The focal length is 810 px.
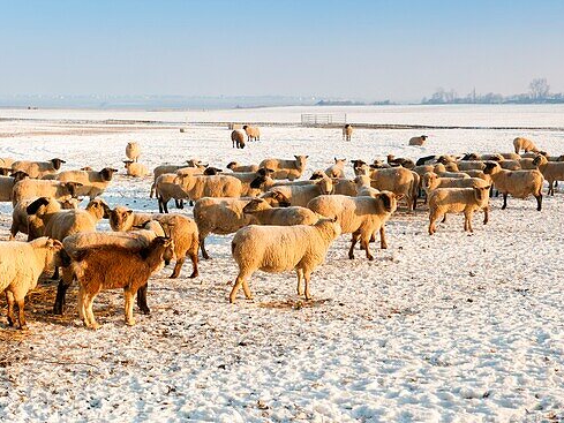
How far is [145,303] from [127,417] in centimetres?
332

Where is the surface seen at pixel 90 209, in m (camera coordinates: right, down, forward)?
(-3.04, -0.04, 12.74)

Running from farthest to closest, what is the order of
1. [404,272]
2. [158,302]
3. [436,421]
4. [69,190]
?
[69,190] > [404,272] > [158,302] > [436,421]

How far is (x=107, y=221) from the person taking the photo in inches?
675

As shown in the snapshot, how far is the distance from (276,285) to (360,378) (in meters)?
4.02

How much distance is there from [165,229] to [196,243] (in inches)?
22.3

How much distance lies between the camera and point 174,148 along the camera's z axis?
42247 millimetres

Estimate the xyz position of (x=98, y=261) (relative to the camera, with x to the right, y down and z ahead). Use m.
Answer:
(-2.12, 0.57, 9.28)

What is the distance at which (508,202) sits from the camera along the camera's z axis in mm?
22430

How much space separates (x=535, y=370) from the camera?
8125 millimetres

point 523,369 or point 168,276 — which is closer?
point 523,369

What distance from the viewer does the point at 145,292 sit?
10187 mm

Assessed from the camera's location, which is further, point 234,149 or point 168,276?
point 234,149

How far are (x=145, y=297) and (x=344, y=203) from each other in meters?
5.20

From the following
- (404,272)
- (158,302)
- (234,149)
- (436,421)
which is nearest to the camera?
(436,421)

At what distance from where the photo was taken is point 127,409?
6948 millimetres

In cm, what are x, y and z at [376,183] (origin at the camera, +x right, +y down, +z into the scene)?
(242, -71, 2105)

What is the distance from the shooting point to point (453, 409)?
711 cm

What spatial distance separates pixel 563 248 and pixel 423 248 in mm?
2550

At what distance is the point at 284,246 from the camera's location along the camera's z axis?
10.8 meters

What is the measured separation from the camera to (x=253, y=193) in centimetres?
1943

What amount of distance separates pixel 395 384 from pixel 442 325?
224 centimetres

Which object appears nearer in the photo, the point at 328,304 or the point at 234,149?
the point at 328,304
